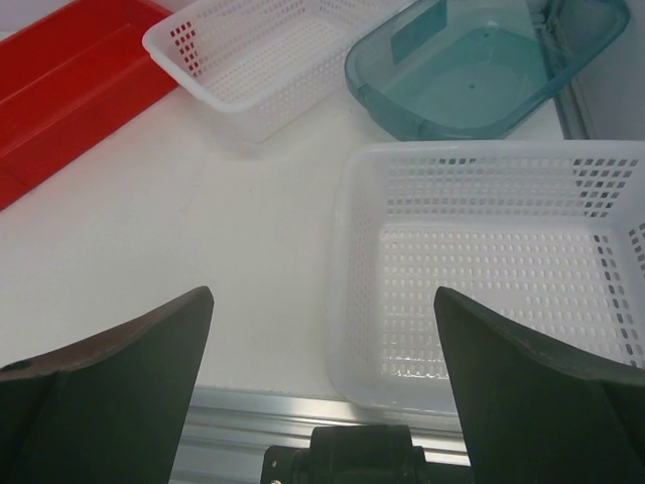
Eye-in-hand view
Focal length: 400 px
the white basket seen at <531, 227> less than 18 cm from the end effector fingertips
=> Nope.
